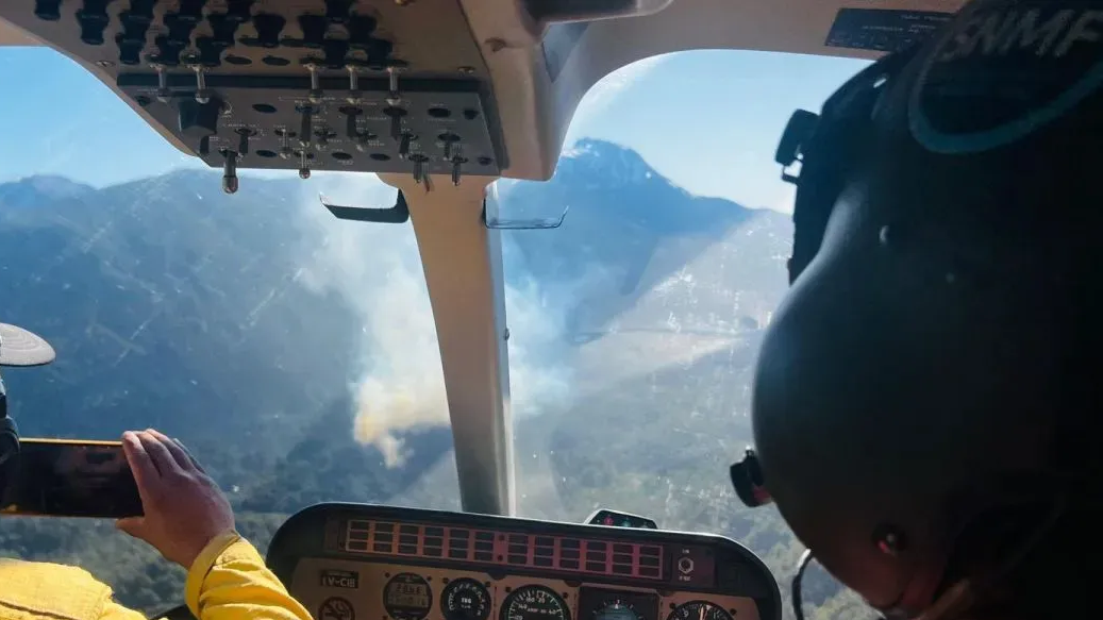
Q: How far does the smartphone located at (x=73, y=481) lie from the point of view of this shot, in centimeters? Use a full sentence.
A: The depth of the smartphone located at (x=73, y=481) is 112 cm.
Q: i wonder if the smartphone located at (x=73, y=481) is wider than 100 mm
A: No
